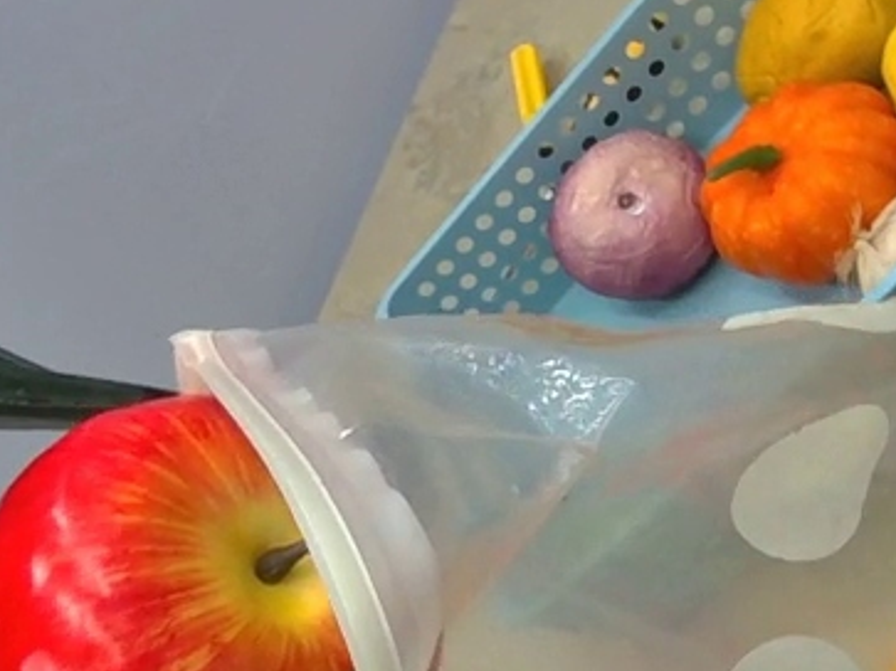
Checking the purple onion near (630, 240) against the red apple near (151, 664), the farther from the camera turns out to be the purple onion.
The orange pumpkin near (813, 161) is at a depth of 0.403m.
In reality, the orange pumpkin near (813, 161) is 0.083m wide.
